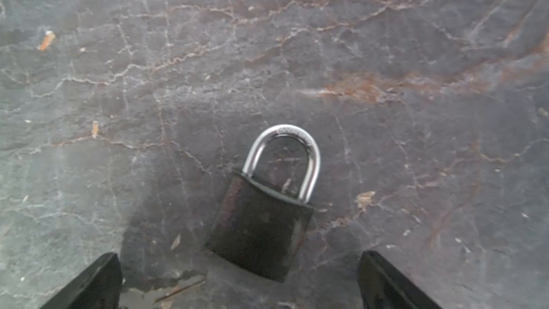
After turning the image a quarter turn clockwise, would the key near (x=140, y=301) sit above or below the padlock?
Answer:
above
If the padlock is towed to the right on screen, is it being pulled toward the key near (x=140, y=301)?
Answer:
no
